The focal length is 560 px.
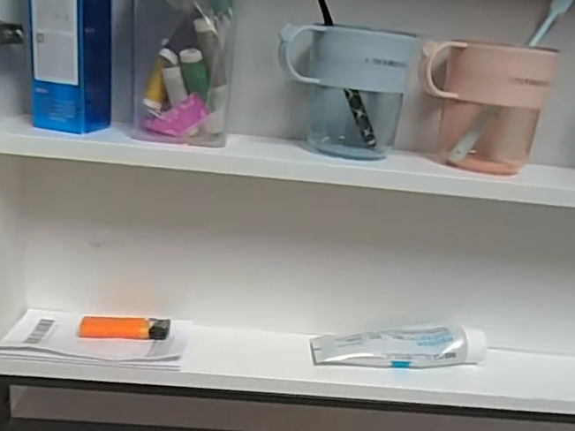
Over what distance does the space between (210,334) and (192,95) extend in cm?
24.0

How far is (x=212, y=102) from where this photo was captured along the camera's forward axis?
453 mm

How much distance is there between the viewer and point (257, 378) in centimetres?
48.4

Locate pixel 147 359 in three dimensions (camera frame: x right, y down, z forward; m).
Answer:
(-0.122, 0.125, 0.483)

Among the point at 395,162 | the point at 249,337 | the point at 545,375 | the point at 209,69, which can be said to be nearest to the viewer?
the point at 209,69

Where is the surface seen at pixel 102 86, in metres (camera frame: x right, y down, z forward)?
(-0.151, -0.106, 0.456)

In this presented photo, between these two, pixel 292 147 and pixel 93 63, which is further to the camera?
pixel 292 147

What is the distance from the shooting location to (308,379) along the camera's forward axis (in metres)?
0.489

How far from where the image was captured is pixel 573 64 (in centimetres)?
52.9

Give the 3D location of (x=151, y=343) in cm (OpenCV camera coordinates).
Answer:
(-12.6, 11.8, 51.4)

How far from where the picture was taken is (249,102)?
0.522m

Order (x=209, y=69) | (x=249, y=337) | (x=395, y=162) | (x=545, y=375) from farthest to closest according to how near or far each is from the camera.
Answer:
1. (x=545, y=375)
2. (x=249, y=337)
3. (x=395, y=162)
4. (x=209, y=69)

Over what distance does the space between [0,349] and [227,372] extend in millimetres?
192

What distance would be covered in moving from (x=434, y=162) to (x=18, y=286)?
1.322 ft

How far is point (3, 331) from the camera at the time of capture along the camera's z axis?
1.613ft

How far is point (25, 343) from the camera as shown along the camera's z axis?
1.555ft

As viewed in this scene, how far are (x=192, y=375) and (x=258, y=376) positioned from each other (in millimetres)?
56

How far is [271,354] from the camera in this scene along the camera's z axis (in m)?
0.519

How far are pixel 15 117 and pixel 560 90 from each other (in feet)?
1.639

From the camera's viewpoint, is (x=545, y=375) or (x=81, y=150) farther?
(x=545, y=375)

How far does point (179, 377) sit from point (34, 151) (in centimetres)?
22.0

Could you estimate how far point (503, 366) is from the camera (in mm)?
686

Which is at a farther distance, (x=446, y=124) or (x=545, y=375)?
(x=545, y=375)
